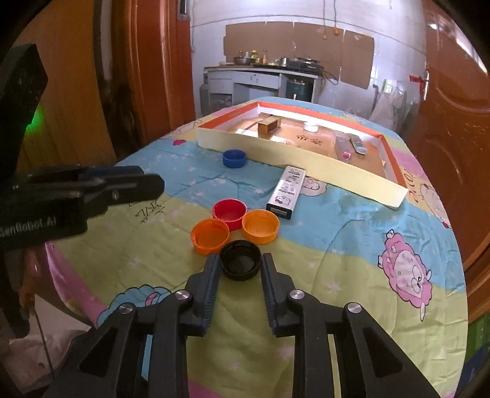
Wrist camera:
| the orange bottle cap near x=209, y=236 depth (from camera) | 14.9 centimeters. |
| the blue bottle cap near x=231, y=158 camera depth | 24.4 centimeters. |
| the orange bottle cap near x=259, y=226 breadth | 3.0 centimeters. |
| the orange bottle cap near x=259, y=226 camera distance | 15.7 centimeters. |
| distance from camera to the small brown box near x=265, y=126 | 29.9 centimeters. |
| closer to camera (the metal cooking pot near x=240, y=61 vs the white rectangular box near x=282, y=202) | The white rectangular box. |
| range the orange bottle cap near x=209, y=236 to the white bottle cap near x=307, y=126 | 30.4 centimeters. |
